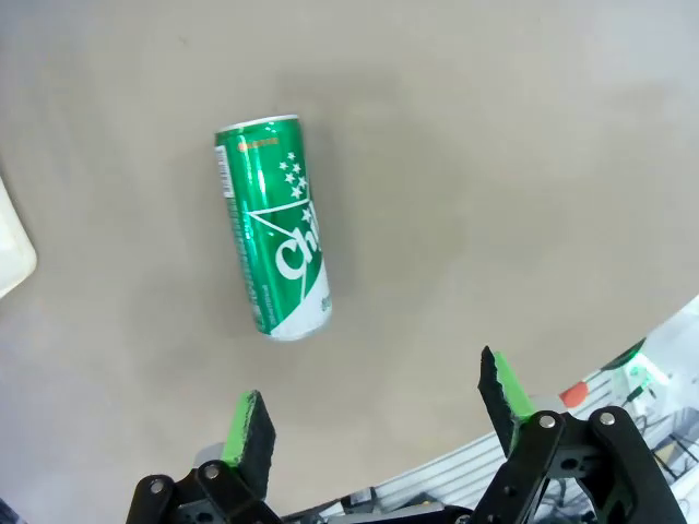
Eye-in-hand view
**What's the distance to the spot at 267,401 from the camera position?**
0.313 m.

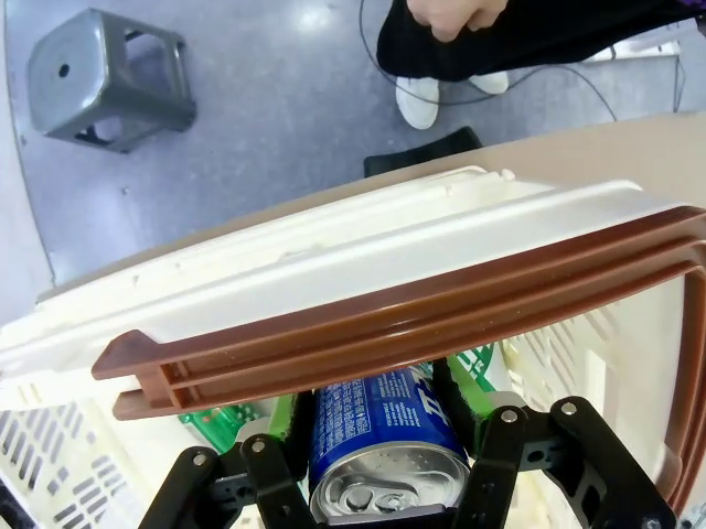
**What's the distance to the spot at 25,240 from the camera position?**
1.120 m.

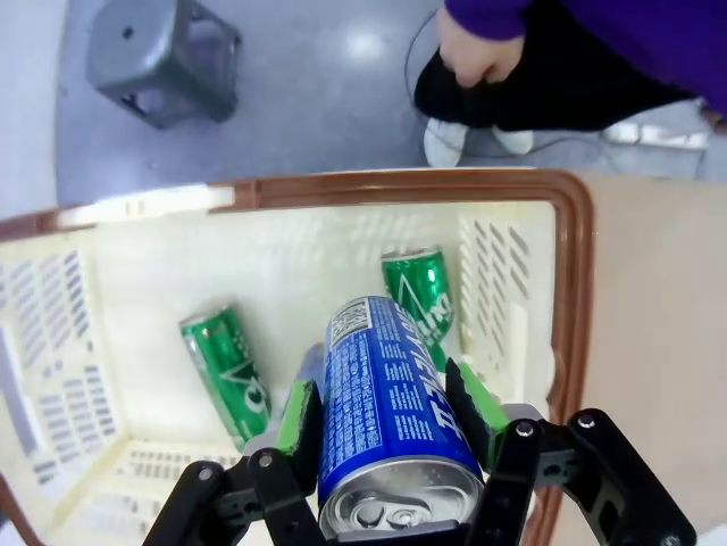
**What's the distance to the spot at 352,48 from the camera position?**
1.149 m.

